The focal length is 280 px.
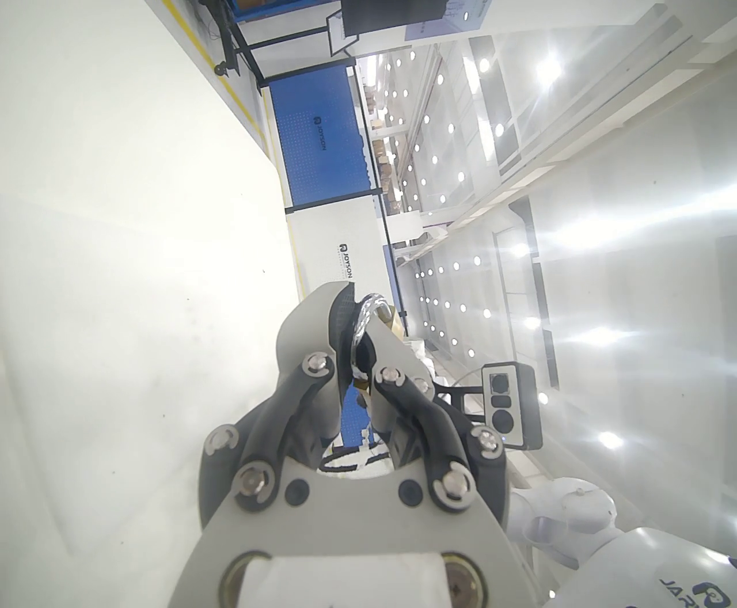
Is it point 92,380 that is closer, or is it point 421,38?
point 92,380

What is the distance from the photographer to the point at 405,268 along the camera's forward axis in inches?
290.74

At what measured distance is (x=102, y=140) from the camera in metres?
0.198

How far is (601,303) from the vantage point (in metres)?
3.157

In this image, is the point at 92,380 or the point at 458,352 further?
the point at 458,352

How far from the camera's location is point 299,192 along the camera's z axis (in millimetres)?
3133

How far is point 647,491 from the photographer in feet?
9.044

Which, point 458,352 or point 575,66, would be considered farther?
point 458,352

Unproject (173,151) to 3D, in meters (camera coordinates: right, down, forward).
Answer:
(-0.200, -0.166, 0.287)

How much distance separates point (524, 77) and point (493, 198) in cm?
170.1

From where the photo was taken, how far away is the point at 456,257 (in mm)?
6529

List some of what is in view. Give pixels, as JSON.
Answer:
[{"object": "silver shackle", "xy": [368, 304]}]

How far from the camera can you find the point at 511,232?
4632 millimetres

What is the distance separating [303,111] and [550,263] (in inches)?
150.71

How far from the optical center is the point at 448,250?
6.829m

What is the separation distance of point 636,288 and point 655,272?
0.832 feet

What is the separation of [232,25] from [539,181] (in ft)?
13.364

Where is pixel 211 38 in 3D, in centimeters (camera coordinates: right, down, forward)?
(-112.8, -203.2, 194.3)
